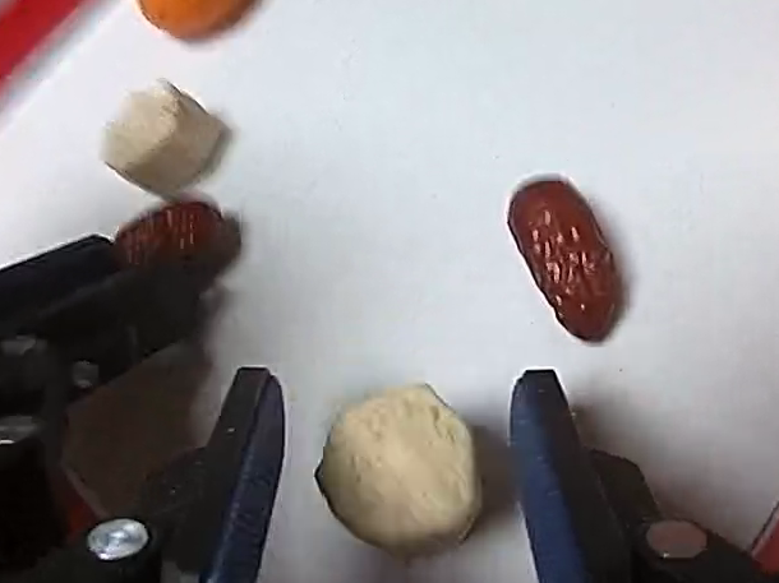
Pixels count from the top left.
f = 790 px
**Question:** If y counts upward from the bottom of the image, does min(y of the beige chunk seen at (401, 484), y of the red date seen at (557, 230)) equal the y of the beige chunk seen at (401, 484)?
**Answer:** Yes

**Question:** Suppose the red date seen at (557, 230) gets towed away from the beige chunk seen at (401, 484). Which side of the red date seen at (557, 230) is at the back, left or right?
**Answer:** Left

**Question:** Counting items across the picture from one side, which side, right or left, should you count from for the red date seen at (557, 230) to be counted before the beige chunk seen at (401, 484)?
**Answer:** Right

